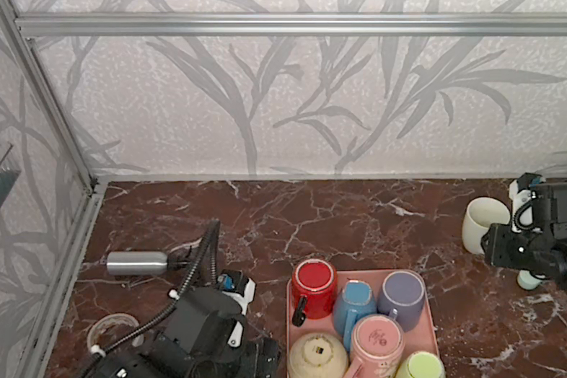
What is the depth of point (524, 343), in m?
0.98
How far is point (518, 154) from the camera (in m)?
1.25
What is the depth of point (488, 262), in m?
0.81
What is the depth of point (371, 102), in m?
1.13
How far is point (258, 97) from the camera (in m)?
1.12
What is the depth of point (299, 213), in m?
1.18
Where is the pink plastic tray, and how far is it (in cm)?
(422, 337), 98.2 cm
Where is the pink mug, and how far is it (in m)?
(377, 337), 0.854 m
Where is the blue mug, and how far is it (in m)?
(355, 298), 0.910 m
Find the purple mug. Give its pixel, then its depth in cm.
(402, 291), 94.6 cm
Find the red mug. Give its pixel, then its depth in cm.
(314, 278), 96.1 cm
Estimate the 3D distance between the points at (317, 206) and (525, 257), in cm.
53.0
